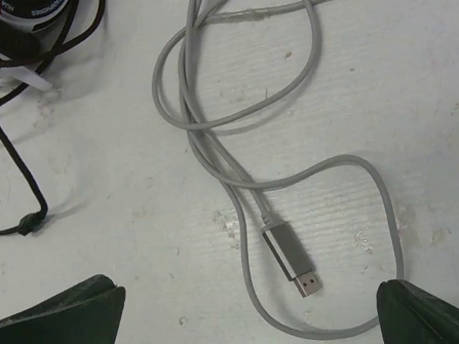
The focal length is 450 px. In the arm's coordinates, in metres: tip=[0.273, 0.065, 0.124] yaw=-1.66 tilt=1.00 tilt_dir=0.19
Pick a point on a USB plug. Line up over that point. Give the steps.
USB plug: at (279, 234)
Where the gripper would land: (332, 272)
Gap right in the picture ≈ -0.030 m
Gap up in the picture ≈ 0.022 m
Picture right, in the arm's axes = (cos(yaw), sin(yaw)) = (cos(-1.66), sin(-1.66)) = (-0.089, -0.996)
Picture up, in the arm's axes = (-sin(yaw), cos(yaw)) = (0.996, -0.089)
Move = gap right × picture right + gap up × picture up = -0.030 × (-0.089, -0.996) + 0.022 × (0.996, -0.089) = (0.025, 0.028) m
Target = tip + move = (0.273, 0.065) + (0.025, 0.028) = (0.298, 0.093) m
Length of the move = √(0.025² + 0.028²) = 0.038 m
Lined up before moving (within 0.02 m)? 0.038 ≥ 0.02, so no
